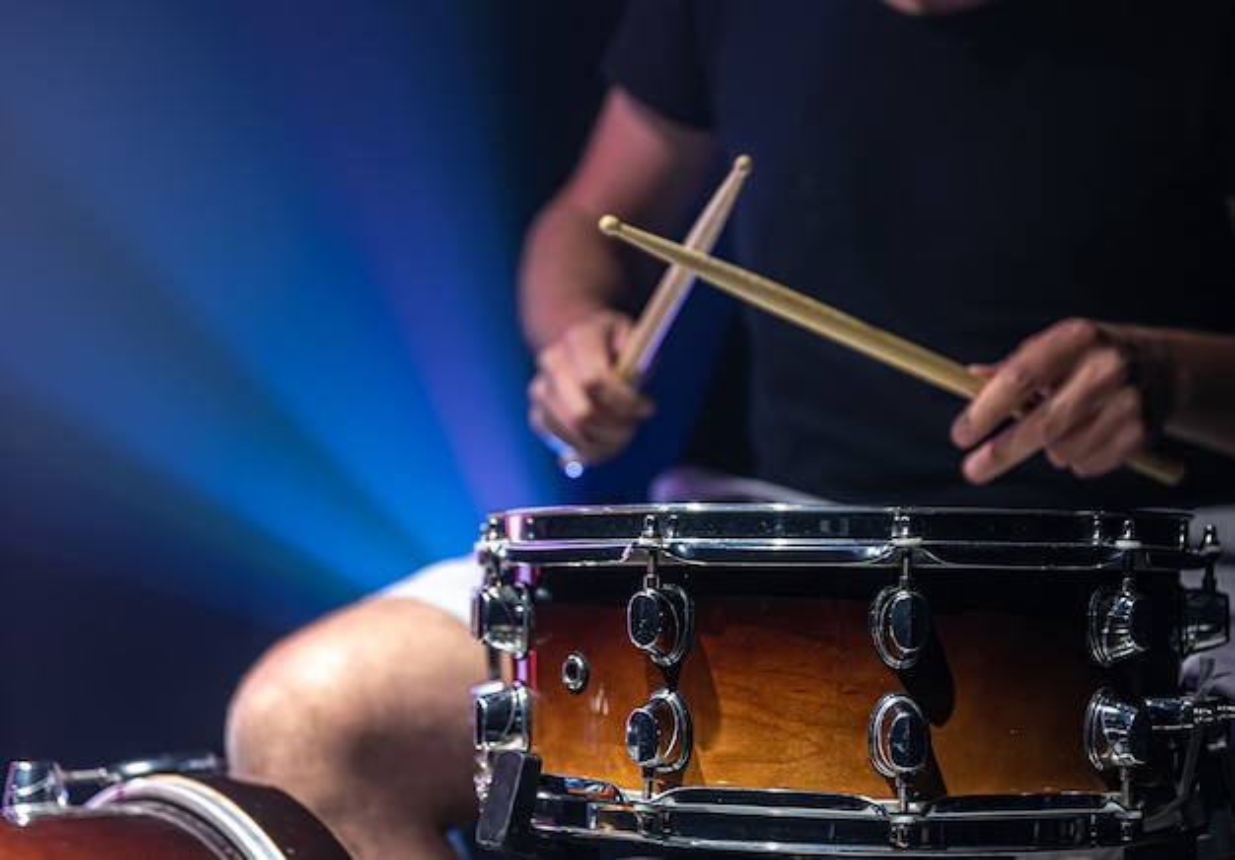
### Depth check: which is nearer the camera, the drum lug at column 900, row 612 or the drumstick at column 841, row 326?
drum lug

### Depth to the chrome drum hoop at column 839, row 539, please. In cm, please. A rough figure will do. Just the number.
127

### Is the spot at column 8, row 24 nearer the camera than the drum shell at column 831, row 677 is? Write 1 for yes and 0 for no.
0

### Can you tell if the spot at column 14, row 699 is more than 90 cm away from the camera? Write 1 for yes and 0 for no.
1

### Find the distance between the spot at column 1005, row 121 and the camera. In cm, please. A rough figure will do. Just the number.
178

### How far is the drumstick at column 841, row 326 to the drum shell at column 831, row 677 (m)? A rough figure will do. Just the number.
0.26

